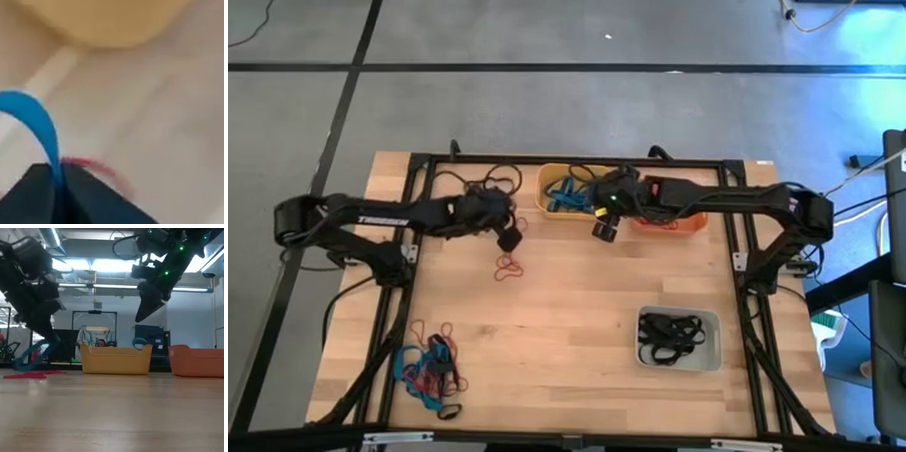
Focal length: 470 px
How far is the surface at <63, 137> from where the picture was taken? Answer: 20.1 cm
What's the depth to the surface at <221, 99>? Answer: 21.6 cm
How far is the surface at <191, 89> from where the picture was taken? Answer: 21.7 cm
